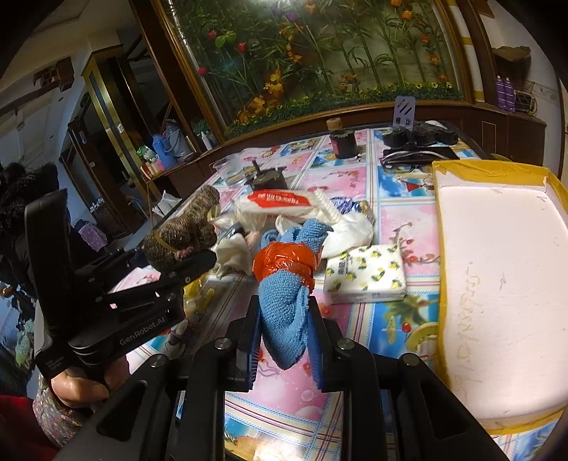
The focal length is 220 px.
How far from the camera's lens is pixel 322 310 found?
20.0 cm

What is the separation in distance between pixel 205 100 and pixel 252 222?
164.5 cm

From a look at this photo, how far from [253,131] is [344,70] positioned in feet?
2.534

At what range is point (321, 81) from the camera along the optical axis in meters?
1.084

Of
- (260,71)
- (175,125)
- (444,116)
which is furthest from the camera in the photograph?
(175,125)

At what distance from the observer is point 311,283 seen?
120 mm

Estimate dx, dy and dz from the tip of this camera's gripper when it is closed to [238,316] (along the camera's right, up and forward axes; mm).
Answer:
(-47, -42, 98)

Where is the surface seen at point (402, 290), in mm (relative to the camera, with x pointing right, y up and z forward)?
(103, -38, 161)

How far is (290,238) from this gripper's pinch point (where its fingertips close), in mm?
41

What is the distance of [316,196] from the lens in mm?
283

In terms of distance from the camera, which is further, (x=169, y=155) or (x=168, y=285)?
(x=169, y=155)

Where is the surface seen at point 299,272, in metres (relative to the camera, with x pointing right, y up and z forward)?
(0.011, -0.015, 0.118)

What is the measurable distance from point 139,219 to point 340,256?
12.400ft

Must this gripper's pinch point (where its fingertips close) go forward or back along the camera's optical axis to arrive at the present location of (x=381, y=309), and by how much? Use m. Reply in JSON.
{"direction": "forward", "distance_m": 0.047}

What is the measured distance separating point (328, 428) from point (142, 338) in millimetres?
142

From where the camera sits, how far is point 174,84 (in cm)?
126.4

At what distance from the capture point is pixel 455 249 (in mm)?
177

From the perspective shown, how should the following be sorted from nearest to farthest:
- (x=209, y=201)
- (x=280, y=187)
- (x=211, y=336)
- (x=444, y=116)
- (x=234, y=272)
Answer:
(x=209, y=201) < (x=211, y=336) < (x=234, y=272) < (x=280, y=187) < (x=444, y=116)

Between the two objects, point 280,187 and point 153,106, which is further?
point 153,106

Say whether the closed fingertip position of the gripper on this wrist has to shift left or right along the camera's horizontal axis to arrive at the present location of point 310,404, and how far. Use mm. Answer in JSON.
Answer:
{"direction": "right", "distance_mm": 22}

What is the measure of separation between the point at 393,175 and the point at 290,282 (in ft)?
1.075

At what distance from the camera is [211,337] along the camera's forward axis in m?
0.217

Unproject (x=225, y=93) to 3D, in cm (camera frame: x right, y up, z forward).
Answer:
(-41.3, 113.9, 131.6)

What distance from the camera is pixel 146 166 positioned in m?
1.812

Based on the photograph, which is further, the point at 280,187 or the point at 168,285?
the point at 280,187

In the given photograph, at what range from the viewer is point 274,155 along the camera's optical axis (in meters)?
0.662

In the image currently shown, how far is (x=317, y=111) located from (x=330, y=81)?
0.757 ft
